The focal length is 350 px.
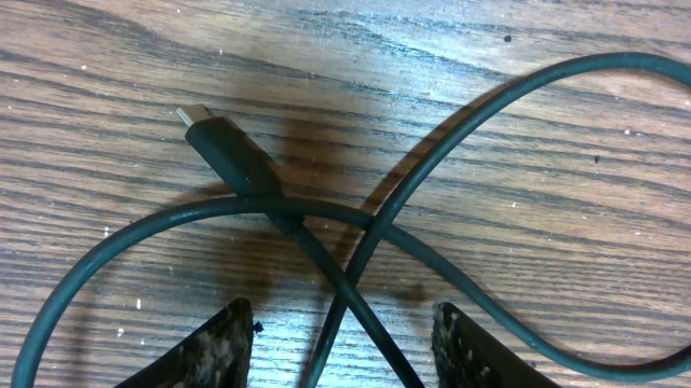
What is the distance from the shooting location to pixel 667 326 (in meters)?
0.113

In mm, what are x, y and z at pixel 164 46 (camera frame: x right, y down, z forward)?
(-47, -38, 90)

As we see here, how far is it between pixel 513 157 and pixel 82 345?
0.451 ft

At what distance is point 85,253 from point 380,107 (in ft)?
0.303

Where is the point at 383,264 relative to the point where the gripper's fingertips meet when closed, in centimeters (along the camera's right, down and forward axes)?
(1.2, -1.3, 0.9)

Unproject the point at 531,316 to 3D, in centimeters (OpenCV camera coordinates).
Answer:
(5.8, 3.8, 11.0)

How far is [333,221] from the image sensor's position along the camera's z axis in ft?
0.330

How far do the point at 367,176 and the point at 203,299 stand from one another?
2.36 inches

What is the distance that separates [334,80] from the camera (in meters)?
0.094

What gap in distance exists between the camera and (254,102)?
9.3 cm

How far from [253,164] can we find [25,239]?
0.224 feet

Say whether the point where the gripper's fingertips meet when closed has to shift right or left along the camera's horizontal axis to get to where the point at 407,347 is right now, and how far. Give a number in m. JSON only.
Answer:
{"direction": "right", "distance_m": 0.020}

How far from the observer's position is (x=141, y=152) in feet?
0.308

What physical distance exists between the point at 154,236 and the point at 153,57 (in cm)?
4.8

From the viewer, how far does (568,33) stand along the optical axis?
95 mm

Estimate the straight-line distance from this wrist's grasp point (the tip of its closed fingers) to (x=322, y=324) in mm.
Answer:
14

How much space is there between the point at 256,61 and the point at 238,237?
48 mm

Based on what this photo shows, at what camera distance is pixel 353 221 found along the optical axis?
3.87 inches

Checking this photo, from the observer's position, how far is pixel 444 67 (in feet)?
0.310

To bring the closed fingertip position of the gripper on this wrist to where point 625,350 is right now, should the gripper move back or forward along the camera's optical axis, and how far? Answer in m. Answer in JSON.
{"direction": "forward", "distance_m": 0.019}

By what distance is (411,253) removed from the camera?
0.102 meters

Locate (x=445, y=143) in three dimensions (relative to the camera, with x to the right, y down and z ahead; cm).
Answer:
(2.7, -1.4, 9.6)
